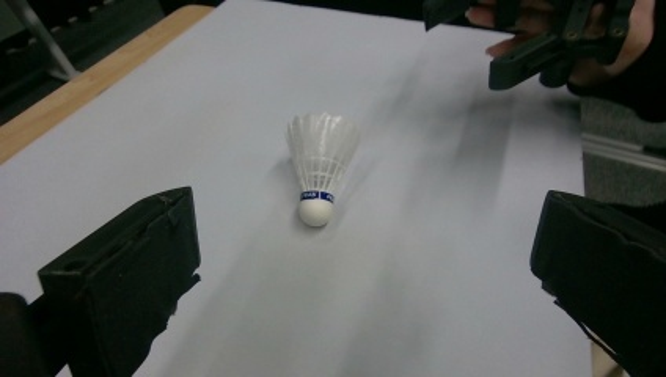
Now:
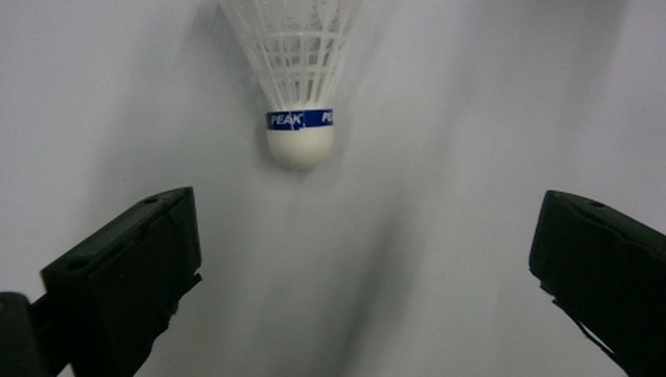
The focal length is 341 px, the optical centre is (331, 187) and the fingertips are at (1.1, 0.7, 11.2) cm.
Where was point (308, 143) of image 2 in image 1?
[318, 206]
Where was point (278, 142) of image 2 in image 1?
[304, 205]
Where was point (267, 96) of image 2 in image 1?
[302, 186]
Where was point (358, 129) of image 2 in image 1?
[349, 215]
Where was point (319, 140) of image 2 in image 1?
[324, 206]
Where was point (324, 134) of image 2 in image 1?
[327, 204]
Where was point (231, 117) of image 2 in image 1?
[283, 204]
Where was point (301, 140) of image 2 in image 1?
[315, 204]
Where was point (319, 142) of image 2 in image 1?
[324, 207]
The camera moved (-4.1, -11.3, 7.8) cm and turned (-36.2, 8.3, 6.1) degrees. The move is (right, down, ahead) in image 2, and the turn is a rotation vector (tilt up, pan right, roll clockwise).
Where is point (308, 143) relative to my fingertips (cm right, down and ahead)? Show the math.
Same point in image 1: (318, 206)
Lens distortion: small
Corrected for the turn = (318, 206) rotated by (36.2, -8.3, -6.1) degrees = (248, -32)
Disparity in y = -32 − 143 = -175 px
Pixels from centre = -32 − 187 = -219 px
Depth = (focal length × move down − pixels from centre × move ahead) ÷ disparity = (341 × (-11.3) − (-219) × 7.8) ÷ (-175) = (-3853.3 − (-1708.2)) ÷ (-175) = -2145.1 ÷ (-175) = 12.3 cm
Right of the camera = (x − centre x) × depth ÷ focal length = (308 − 331) × 12.3 ÷ 341 = -0.8 cm
Down from the camera = (y − centre y) × depth ÷ focal length = (143 − 187) × 12.3 ÷ 341 = -1.6 cm
Offset = (right, down, depth) − fingertips = (-0.8, -1.6, 12.3) − (1.1, 0.7, 11.2) = (-1.9, -2.3, 1.1) cm
Between the fingers? no
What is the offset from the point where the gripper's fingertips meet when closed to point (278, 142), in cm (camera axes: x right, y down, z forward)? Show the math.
Same point in image 1: (304, 205)
Lens distortion: small
Corrected for the turn = (304, 205) rotated by (36.2, -8.3, -6.1) degrees = (230, -32)
Disparity in y = -32 − 142 = -174 px
Pixels from centre = -32 − 187 = -219 px
Depth = (focal length × move down − pixels from centre × move ahead) ÷ disparity = (341 × (-11.3) − (-219) × 7.8) ÷ (-174) = (-3853.3 − (-1708.2)) ÷ (-174) = -2145.1 ÷ (-174) = 12.3 cm
Right of the camera = (x − centre x) × depth ÷ focal length = (278 − 331) × 12.3 ÷ 341 = -1.9 cm
Down from the camera = (y − centre y) × depth ÷ focal length = (142 − 187) × 12.3 ÷ 341 = -1.6 cm
Offset = (right, down, depth) − fingertips = (-1.9, -1.6, 12.3) − (1.1, 0.7, 11.2) = (-3.0, -2.3, 1.1) cm
Between the fingers? no
